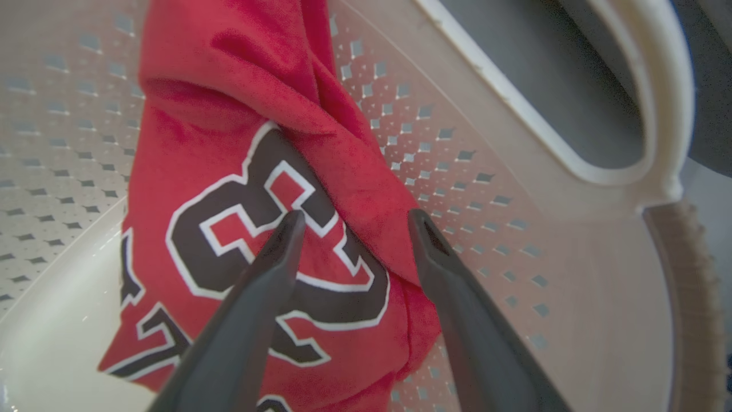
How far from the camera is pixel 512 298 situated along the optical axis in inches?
4.85

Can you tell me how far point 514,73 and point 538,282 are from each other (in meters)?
0.233

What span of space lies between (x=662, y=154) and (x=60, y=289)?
10.71 inches

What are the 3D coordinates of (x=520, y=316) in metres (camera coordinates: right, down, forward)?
(0.066, 0.051, 0.119)

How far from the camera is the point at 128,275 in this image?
111 millimetres

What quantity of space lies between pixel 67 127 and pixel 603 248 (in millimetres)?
201

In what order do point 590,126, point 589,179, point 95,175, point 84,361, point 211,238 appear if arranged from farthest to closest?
point 590,126 > point 84,361 > point 95,175 > point 211,238 > point 589,179

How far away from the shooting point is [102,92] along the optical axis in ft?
0.342

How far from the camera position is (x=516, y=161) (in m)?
0.095

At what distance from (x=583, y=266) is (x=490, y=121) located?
6.0 centimetres

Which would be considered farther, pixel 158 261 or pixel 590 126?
pixel 590 126

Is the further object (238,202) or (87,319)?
(87,319)

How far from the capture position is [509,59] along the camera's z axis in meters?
0.268

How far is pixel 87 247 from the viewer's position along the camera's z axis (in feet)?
0.510

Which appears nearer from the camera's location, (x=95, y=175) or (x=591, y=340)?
(x=591, y=340)

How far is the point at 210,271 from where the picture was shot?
0.105 meters

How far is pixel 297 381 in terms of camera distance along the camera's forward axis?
0.120 m

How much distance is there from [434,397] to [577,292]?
0.084 meters

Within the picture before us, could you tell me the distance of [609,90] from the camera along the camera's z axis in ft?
0.868

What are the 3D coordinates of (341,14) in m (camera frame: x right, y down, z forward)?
(-0.009, -0.062, 0.093)

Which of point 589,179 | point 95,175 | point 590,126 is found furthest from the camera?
point 590,126

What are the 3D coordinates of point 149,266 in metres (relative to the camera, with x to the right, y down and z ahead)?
(-0.088, 0.028, 0.110)

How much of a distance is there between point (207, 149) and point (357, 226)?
0.068 meters
